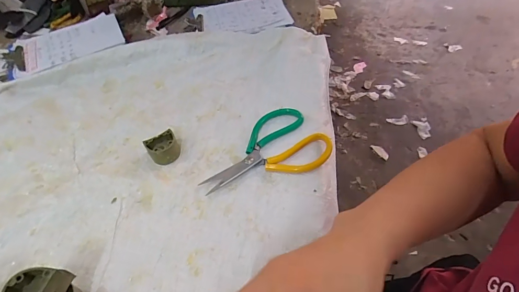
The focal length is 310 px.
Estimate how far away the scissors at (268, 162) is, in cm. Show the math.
Edges: (199, 183), (331, 152)
Physical size across the view: about 20.1 cm
Size in the image = sqrt((331 - 199)^2 + (183 - 152)^2) = 136 px
Depth = focal length * physical size / size in the image = 310 * 20.1 / 136 = 45.8 cm
